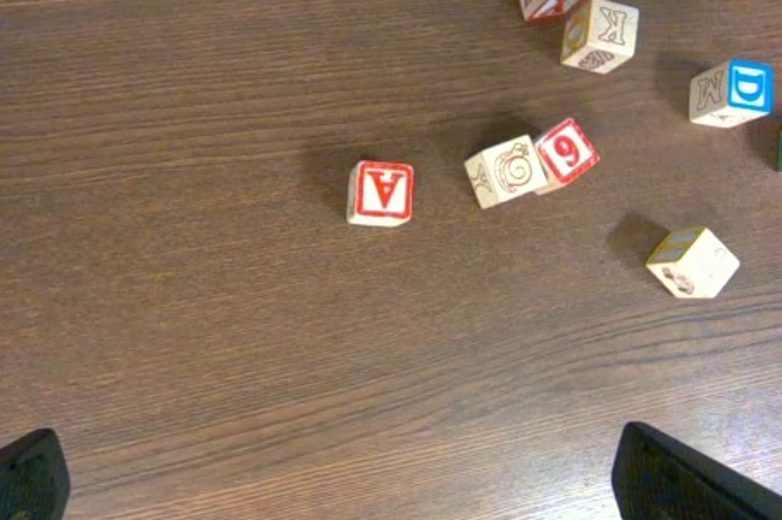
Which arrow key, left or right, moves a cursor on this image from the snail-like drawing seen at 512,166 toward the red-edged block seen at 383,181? left
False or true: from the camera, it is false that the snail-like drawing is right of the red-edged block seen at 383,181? false
